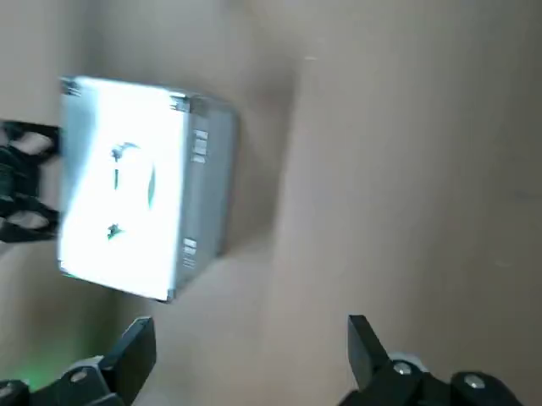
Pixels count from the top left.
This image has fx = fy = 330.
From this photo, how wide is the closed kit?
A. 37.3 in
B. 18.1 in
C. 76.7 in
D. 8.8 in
D
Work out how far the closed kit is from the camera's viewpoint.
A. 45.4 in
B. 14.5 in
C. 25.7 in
B
